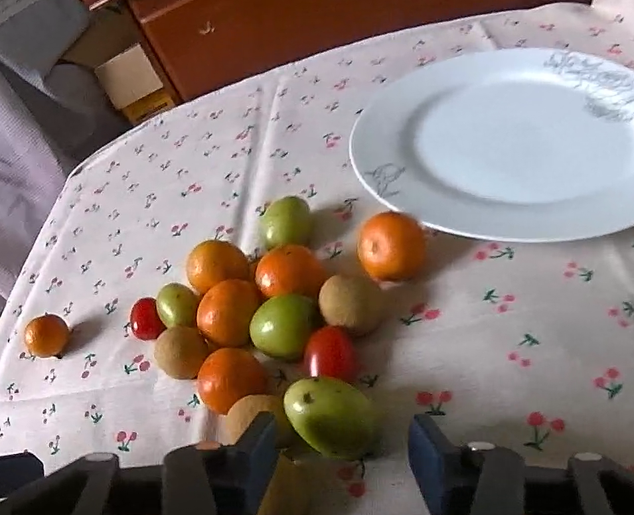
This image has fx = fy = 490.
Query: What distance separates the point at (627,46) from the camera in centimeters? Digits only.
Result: 31.0
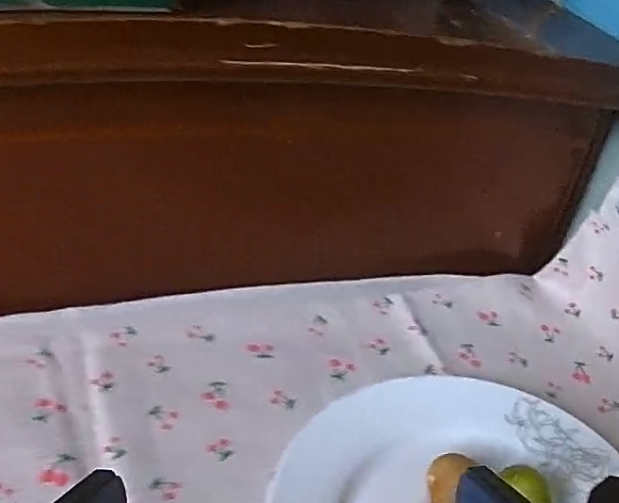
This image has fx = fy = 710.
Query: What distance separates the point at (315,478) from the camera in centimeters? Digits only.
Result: 29.8
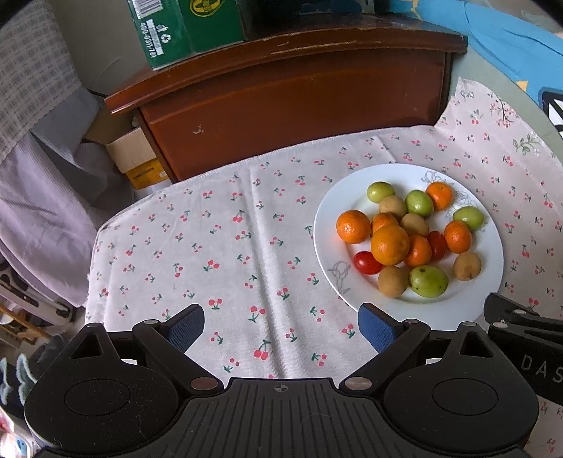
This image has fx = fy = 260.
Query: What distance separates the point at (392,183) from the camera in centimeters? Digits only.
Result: 28.3
